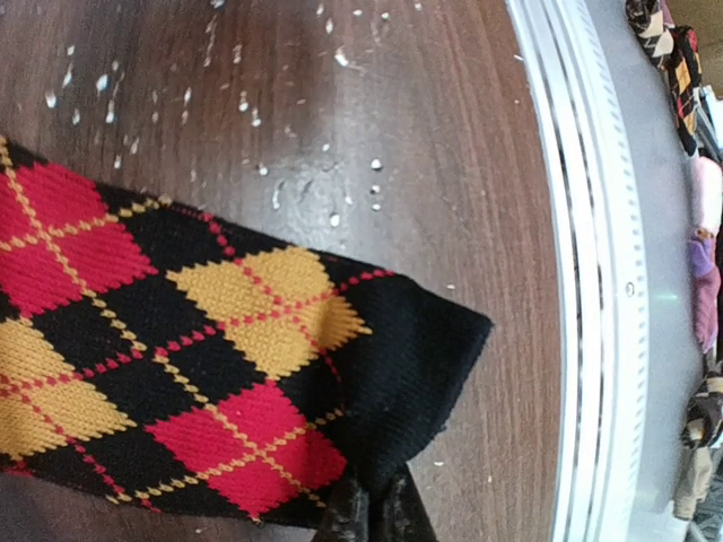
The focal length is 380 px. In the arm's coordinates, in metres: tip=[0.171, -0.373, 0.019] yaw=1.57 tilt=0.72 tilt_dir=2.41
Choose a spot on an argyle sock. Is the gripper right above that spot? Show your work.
Argyle sock: pixel (205, 366)
Where the gripper would land: (345, 458)
Gap right in the image ~ -0.042 m
Gap up in the image ~ 0.032 m
Image right, in the arm's axes = (cos(yaw), sin(yaw)) = (cos(1.57), sin(1.57)) = (0.001, 1.000)
Image up, in the arm's axes = (-sin(yaw), cos(yaw)) = (-1.000, 0.001)
Move = gap right * image right + gap up * image up = -0.042 * (0.001, 1.000) + 0.032 * (-1.000, 0.001) = (-0.032, -0.042) m
Target = tip + move = (0.171, -0.373) + (-0.032, -0.042) = (0.139, -0.415) m
Length of the move = sqrt((-0.032)**2 + (-0.042)**2) = 0.053 m
Lined up (within 0.02 m)? 0.053 >= 0.02, so no
